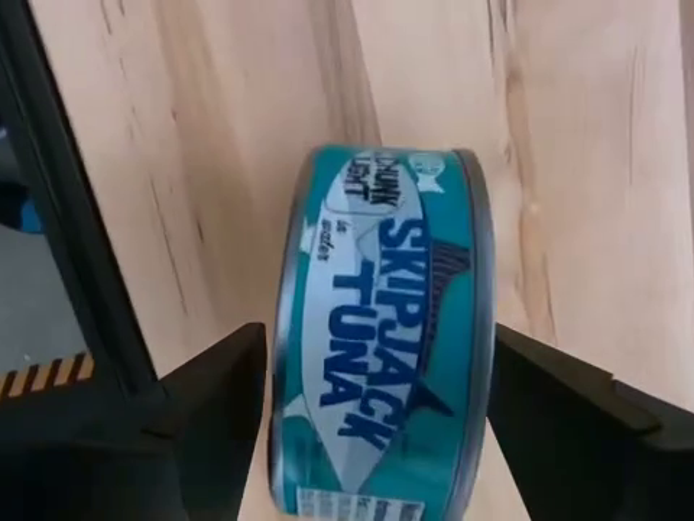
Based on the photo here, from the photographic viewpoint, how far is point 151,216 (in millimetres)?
153

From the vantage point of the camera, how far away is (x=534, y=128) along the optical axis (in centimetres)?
14.1

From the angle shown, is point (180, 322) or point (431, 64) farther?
point (180, 322)

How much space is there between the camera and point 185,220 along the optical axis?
153mm

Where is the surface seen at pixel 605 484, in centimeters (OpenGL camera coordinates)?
(3.5, -3.0, -6.5)

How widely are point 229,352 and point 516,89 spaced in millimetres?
112

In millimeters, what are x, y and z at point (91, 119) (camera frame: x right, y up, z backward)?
(-81, 45, -146)

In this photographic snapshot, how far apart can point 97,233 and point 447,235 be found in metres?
0.124

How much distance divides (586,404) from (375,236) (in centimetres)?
4.1

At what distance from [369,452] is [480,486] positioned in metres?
0.116

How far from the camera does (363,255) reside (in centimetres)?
8.1

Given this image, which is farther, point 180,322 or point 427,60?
point 180,322

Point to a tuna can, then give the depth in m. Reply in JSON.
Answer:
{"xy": [385, 326], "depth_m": 0.078}

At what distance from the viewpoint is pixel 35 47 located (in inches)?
5.56

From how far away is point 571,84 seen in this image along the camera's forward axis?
13.8cm

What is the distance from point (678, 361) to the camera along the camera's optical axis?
158 millimetres

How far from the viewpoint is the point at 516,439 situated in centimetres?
8.8
